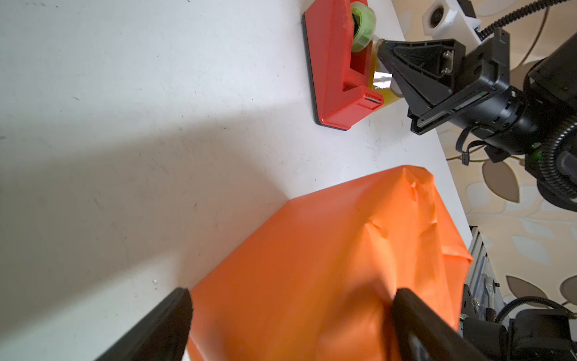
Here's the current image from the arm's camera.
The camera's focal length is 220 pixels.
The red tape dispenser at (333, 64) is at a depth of 257 millimeters.
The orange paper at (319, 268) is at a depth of 100 millimeters.
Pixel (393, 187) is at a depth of 121 millimeters.
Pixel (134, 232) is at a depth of 152 millimeters.
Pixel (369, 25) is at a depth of 248 millimeters.
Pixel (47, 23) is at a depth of 144 millimeters.
